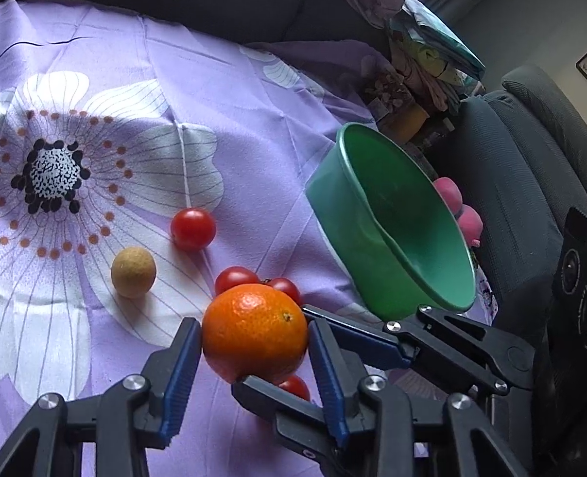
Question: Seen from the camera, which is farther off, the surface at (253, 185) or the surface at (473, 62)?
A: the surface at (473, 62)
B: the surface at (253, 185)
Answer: A

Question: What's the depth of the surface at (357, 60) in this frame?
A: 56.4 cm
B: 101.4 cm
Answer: A

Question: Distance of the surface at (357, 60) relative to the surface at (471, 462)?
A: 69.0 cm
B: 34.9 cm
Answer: A

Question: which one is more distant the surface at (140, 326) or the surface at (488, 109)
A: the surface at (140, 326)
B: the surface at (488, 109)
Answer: B

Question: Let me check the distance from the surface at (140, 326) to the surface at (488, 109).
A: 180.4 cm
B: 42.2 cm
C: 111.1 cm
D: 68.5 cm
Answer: C

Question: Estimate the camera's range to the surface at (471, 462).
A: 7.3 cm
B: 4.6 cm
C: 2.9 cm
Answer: B

